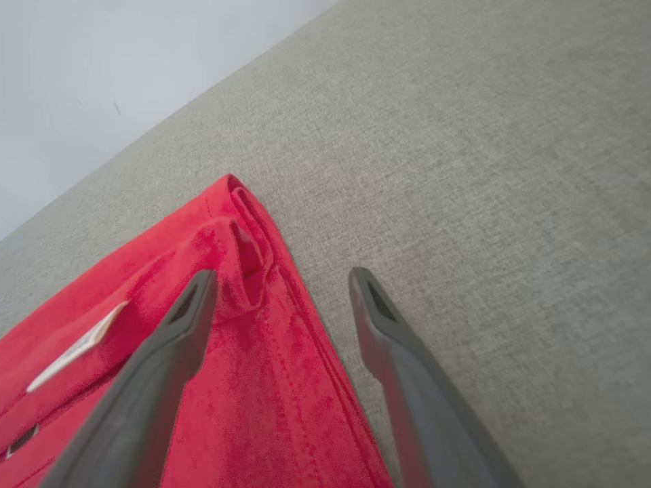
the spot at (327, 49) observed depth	23.8cm
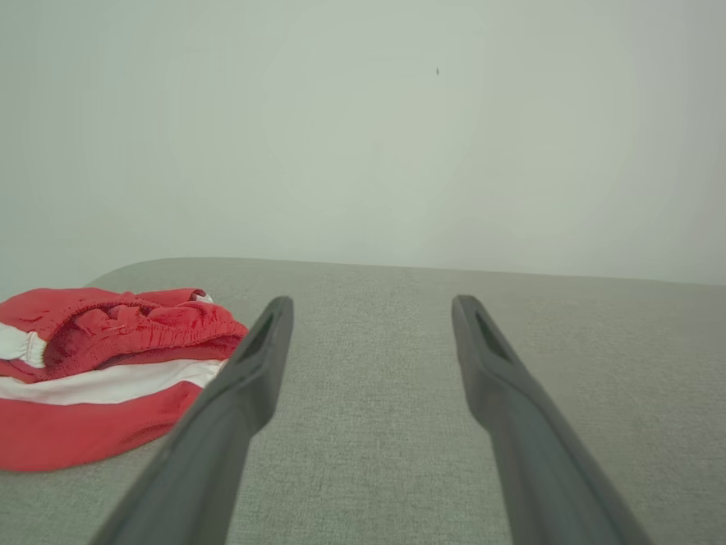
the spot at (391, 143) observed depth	61.8cm
